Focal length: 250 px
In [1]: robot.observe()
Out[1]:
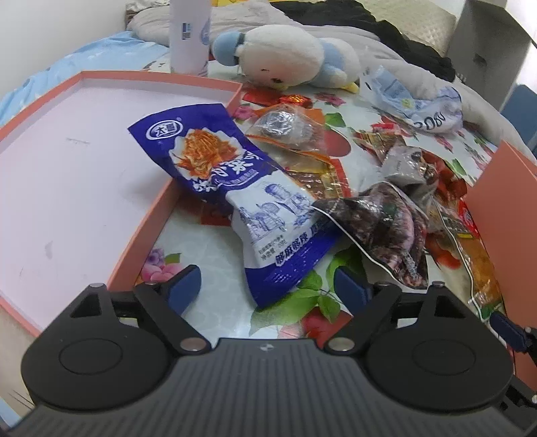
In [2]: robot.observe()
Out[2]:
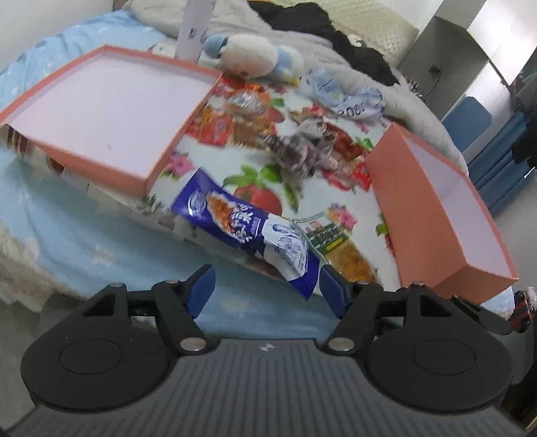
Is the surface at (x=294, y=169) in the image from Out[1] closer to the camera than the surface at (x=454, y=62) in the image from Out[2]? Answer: Yes.
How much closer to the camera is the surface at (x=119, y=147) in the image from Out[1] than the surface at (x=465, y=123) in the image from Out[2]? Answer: 45.9 in.
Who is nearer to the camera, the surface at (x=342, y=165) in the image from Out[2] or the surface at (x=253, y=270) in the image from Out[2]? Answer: The surface at (x=253, y=270) in the image from Out[2].
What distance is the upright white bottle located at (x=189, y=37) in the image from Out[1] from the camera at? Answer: Approximately 10.4 in.
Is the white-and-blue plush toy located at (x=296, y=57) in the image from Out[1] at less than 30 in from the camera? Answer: Yes.
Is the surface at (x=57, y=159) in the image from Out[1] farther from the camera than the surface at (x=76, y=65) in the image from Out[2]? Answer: No.
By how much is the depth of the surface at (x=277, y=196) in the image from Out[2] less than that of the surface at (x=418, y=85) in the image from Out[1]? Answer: 4.8 in.
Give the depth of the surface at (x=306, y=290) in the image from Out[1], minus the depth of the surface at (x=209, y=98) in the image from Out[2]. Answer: -10.1 in.
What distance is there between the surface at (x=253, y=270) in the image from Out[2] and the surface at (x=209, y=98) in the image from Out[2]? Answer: Approximately 13.0 in.
